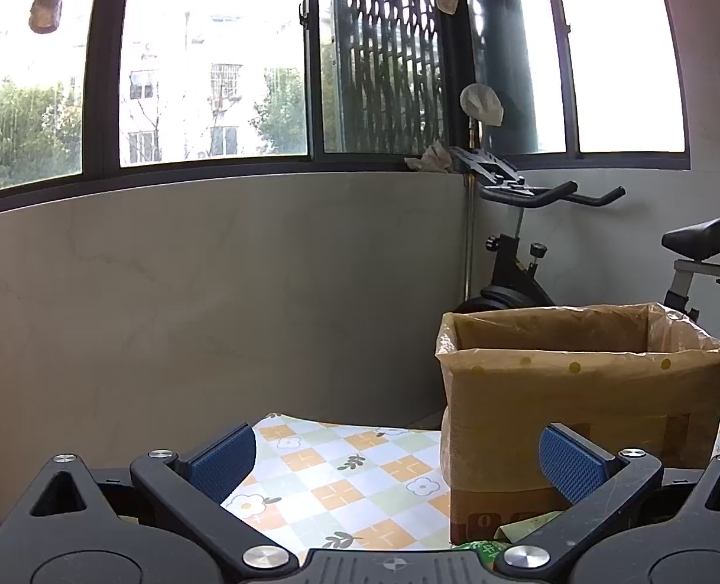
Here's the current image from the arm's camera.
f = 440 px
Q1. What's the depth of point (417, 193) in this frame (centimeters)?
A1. about 158.7cm

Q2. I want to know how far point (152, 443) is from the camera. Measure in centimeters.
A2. about 110.3cm

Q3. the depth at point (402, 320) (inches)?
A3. about 63.1in

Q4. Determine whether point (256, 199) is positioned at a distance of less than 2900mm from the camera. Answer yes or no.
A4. yes

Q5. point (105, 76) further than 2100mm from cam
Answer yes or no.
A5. no

